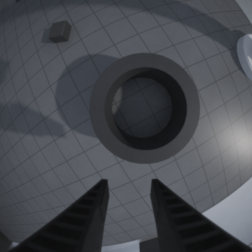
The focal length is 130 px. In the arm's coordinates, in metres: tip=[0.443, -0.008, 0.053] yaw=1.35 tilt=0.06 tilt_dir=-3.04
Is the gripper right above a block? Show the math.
Block: pixel (60, 32)
Going straight down, the gripper lands at: (130, 152)
Gap right in the picture ≈ -0.092 m
Gap up in the picture ≈ 0.163 m
Picture right, in the arm's axes = (cos(yaw), sin(yaw)) = (cos(1.35), sin(1.35)) = (0.219, 0.976)
Picture up, in the arm's axes = (-sin(yaw), cos(yaw)) = (-0.976, 0.219)
Move = gap right * picture right + gap up * picture up = -0.092 * (0.219, 0.976) + 0.163 * (-0.976, 0.219) = (-0.179, -0.054) m
New position = tip + move = (0.443, -0.008) + (-0.179, -0.054) = (0.264, -0.062) m
Distance to move = sqrt((-0.179)^2 + (-0.054)^2) = 0.187 m
Lined up (within 0.02 m)? 0.187 >= 0.02, so no
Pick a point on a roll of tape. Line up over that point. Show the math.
Roll of tape: pixel (177, 122)
Going straight down, the gripper lands at: (130, 152)
Gap right in the picture ≈ 0.051 m
Gap up in the picture ≈ 0.043 m
Picture right, in the arm's axes = (cos(yaw), sin(yaw)) = (cos(1.35), sin(1.35)) = (0.219, 0.976)
Picture up, in the arm's axes = (-sin(yaw), cos(yaw)) = (-0.976, 0.219)
Move = gap right * picture right + gap up * picture up = 0.051 * (0.219, 0.976) + 0.043 * (-0.976, 0.219) = (-0.031, 0.059) m
New position = tip + move = (0.443, -0.008) + (-0.031, 0.059) = (0.412, 0.051) m
Distance to move = sqrt((-0.031)^2 + 0.059^2) = 0.067 m
Lined up already (within 0.02 m)? 0.067 >= 0.02, so no
